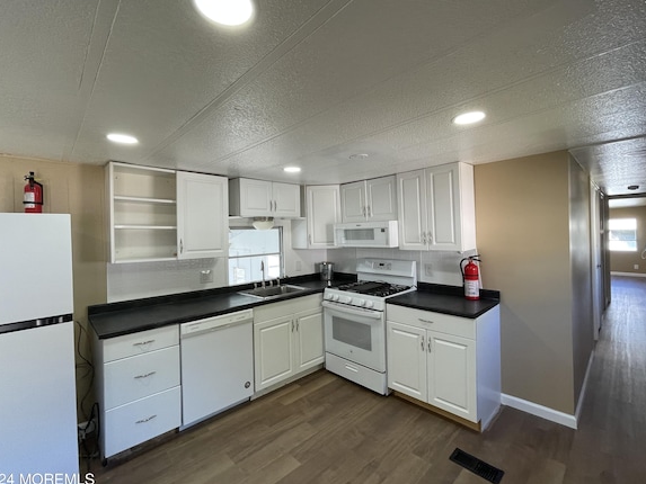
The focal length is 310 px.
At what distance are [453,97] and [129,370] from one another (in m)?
2.68

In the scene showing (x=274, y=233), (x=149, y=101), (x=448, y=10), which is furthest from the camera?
(x=274, y=233)

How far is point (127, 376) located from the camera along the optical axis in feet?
7.39

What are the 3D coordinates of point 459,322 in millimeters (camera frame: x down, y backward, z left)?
(650, -2500, -1110)

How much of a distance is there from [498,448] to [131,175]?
3765mm

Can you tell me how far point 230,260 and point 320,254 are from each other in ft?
4.34

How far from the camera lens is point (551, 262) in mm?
2534

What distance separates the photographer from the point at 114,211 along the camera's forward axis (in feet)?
8.85

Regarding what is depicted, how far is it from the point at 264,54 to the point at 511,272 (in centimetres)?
271

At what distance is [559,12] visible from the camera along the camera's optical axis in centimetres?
85

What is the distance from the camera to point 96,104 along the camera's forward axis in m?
1.44

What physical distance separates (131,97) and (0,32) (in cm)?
46

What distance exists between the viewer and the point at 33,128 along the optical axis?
5.77 ft

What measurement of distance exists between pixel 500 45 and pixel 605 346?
495 cm

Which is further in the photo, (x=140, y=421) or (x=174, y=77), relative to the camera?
(x=140, y=421)

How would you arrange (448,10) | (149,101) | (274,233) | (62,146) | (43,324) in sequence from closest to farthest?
(448,10) → (149,101) → (43,324) → (62,146) → (274,233)

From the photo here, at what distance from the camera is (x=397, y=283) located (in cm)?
360

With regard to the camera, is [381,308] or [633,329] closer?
[381,308]

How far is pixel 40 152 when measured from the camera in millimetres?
2240

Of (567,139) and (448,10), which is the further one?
(567,139)

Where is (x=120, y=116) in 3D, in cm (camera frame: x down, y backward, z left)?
(-65, -160, 104)

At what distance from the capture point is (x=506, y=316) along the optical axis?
2782mm

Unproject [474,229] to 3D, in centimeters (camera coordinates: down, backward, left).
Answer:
(-13, -293, -146)
